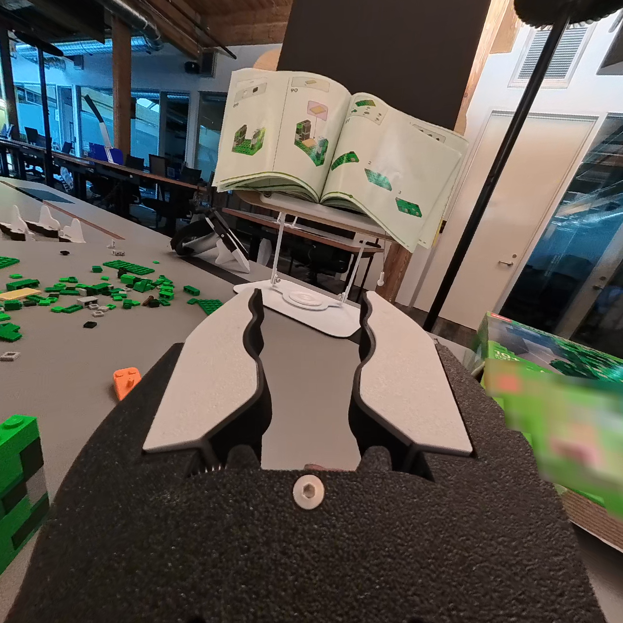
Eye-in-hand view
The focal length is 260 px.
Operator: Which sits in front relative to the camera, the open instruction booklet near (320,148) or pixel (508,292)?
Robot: the open instruction booklet near (320,148)
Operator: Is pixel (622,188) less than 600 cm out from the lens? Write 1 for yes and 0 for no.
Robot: 1
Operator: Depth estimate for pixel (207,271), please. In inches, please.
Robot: about 20.6 in
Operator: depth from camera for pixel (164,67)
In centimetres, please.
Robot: about 484.0 cm
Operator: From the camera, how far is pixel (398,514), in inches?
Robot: about 1.8 in
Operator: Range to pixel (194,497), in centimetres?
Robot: about 4.8 cm
